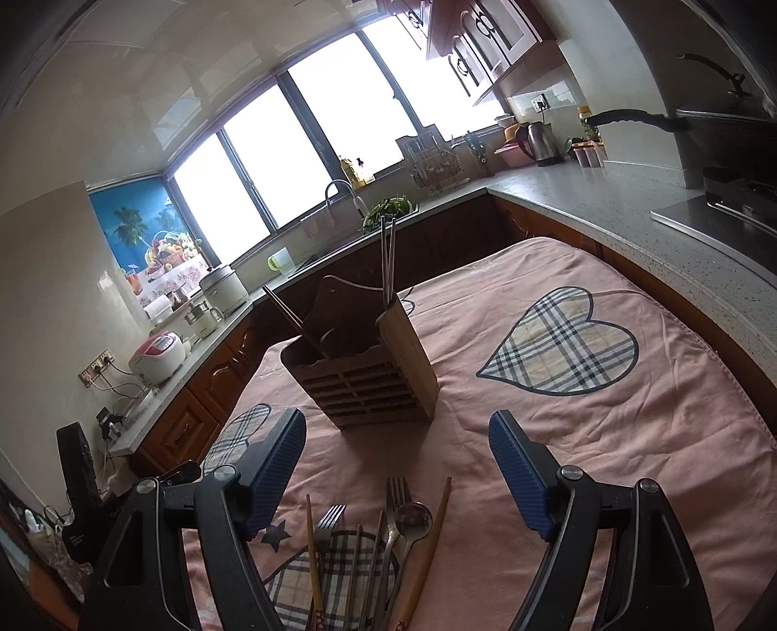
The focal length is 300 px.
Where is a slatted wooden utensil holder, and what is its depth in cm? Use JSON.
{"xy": [370, 371], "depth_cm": 31.6}
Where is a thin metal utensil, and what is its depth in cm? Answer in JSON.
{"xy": [381, 518], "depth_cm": 25.0}
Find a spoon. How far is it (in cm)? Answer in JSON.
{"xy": [413, 518], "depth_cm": 22.1}
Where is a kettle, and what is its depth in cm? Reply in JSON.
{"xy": [538, 134], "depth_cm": 106.6}
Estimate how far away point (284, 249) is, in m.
1.847
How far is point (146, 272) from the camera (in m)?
1.559
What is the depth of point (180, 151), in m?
1.731
